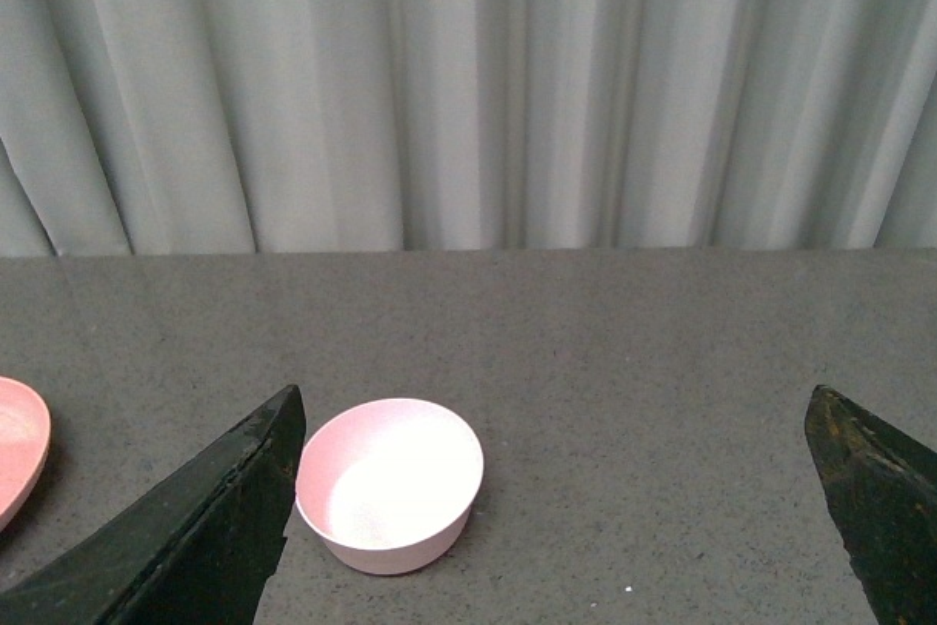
gripper tip distance to the bowl @ (388, 482):
37.3 cm
